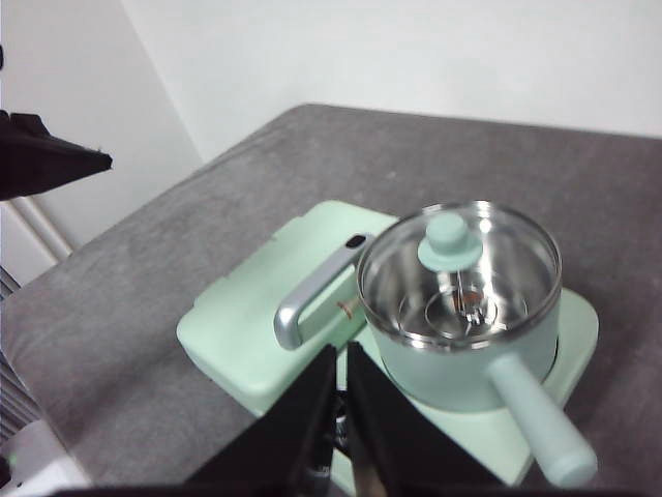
[request] Are you pointing at the lid closely enough that the miss is under 5.1 cm? True or false?
[reply] false
[request] How much approach distance remains between the fingertips and the lid? Measure in cm. Number only.
[reply] 22.8
